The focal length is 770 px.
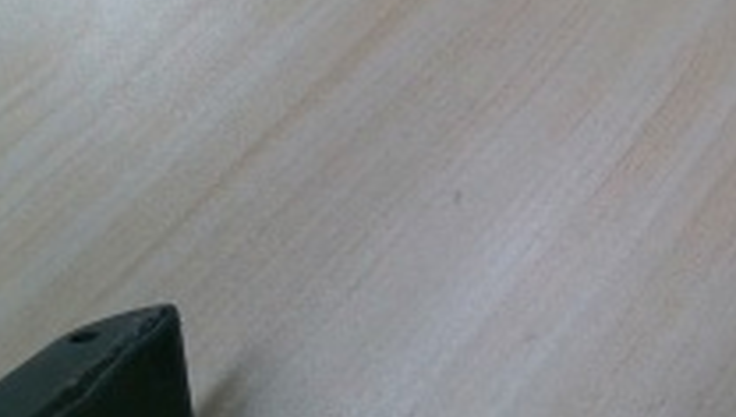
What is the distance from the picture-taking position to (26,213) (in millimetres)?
126

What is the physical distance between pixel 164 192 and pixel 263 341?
3.1 cm

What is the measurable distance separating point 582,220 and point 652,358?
24mm

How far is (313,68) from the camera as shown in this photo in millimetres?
134

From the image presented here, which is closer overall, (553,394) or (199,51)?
(553,394)

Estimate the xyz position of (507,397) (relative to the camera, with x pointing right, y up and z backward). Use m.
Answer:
(0.019, -0.025, -0.099)

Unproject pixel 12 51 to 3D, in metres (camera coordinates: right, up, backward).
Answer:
(-0.059, 0.026, -0.145)

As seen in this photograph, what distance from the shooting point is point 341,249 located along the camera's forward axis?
0.115m

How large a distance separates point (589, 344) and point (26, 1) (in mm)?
116

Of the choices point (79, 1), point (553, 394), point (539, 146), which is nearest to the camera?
point (553, 394)

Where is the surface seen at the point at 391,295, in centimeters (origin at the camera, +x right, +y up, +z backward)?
(0.4, -1.2, -11.0)

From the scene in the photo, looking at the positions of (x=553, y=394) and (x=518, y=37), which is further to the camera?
(x=518, y=37)

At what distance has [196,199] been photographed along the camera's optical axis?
12.3cm

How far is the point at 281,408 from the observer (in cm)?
10.3

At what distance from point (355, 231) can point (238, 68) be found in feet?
0.127

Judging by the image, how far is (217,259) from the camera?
11.7cm

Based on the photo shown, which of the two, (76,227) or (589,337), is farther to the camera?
(76,227)

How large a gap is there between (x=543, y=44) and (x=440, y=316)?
54 mm

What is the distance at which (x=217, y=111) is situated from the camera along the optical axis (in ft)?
0.433

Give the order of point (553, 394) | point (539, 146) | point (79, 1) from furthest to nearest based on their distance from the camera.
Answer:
point (79, 1), point (539, 146), point (553, 394)

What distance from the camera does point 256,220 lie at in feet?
0.393

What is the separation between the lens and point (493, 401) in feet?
0.326

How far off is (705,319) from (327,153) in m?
0.063
